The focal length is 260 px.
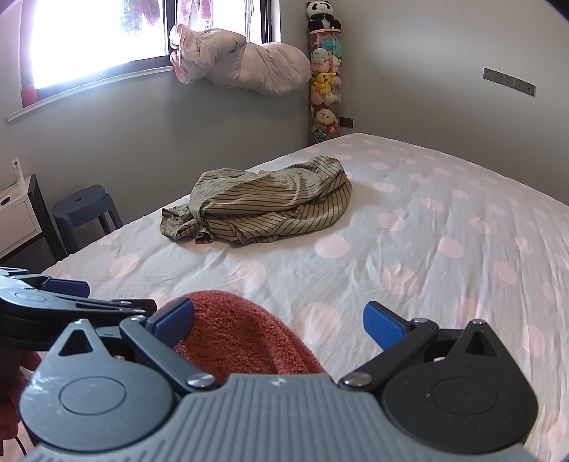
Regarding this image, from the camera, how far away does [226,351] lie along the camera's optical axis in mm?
129

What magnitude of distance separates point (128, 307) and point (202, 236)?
392mm

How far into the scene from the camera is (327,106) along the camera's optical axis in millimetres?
2039

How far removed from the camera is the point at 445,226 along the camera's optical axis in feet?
1.75

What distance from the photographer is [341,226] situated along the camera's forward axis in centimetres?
54.4

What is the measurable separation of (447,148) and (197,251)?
1989mm

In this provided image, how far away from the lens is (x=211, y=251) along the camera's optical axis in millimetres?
481

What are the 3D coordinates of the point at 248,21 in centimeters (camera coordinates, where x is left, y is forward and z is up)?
(27.2, 155.5, 170.2)

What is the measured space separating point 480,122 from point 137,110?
87.32 inches

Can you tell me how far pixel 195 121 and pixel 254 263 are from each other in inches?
49.98

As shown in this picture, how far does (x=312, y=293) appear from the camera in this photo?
0.39m

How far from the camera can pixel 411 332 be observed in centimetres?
8.0

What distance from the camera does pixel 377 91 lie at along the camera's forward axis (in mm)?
1833

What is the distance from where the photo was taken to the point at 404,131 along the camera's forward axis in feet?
6.07

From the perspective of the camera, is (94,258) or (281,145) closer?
(94,258)

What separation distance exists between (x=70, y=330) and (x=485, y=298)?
0.52m

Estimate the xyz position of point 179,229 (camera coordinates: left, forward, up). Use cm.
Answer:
(20.3, 49.4, 1.7)

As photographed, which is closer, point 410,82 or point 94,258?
point 94,258

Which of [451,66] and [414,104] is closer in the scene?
[451,66]

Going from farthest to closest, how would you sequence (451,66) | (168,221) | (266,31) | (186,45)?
(266,31), (451,66), (186,45), (168,221)

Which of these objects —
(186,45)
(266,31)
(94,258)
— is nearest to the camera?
(94,258)

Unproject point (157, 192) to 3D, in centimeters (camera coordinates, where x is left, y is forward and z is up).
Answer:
(71.4, 137.4, 25.9)

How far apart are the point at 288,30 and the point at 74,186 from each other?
1.84m
